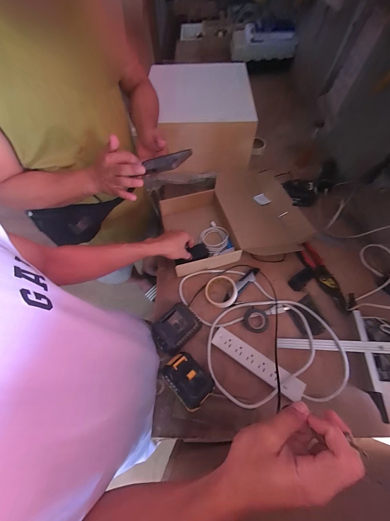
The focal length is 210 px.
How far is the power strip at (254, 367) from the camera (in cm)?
52.0
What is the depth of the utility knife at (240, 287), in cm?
61.4
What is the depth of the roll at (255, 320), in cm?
56.1
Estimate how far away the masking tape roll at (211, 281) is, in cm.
60.3
